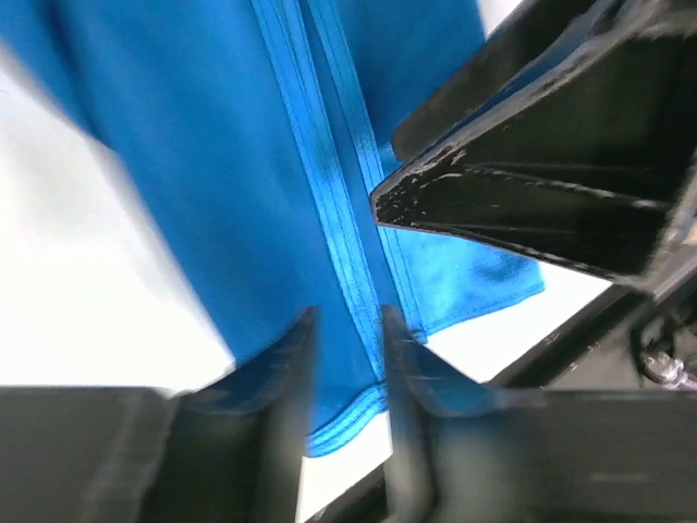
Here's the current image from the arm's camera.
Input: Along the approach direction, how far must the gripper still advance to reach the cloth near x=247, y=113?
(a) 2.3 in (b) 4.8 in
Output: a
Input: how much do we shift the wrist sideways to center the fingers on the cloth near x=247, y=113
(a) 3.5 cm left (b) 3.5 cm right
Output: a
